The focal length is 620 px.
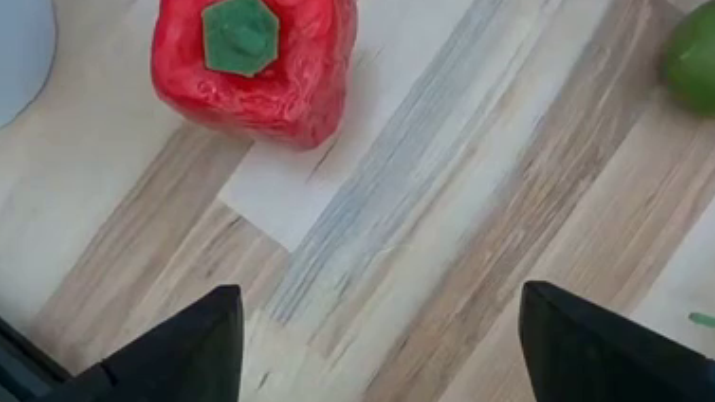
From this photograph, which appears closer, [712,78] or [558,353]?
[558,353]

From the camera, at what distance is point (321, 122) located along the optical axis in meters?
0.23

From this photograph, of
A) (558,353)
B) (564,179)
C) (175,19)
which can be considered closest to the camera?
(558,353)

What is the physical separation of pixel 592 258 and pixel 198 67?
0.18 metres

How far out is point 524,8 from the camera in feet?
0.90

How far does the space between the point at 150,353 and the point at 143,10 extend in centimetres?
24.4

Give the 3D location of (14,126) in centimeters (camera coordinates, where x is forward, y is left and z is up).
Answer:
(27.9, 16.1, 3.5)

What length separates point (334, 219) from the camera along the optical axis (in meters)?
0.27

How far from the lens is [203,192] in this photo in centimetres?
27.3

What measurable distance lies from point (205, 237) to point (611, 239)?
17.5 centimetres

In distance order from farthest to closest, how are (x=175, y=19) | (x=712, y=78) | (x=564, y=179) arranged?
(x=564, y=179) > (x=712, y=78) > (x=175, y=19)

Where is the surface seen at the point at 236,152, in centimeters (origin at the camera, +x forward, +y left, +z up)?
(27.4, 5.5, 2.2)

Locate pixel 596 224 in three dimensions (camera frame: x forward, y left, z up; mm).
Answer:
(266, -101, -10)

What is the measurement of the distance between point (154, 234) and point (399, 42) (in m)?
0.14

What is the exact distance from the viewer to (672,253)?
265 mm

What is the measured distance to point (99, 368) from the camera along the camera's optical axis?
0.236ft

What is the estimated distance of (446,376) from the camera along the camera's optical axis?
0.864 ft

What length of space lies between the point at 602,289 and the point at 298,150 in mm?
142

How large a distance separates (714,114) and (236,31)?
19.0 centimetres

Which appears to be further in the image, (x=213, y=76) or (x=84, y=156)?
(x=84, y=156)

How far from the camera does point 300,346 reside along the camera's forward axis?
0.873ft

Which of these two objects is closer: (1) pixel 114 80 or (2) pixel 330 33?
(2) pixel 330 33

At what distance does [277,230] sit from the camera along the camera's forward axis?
0.887 ft
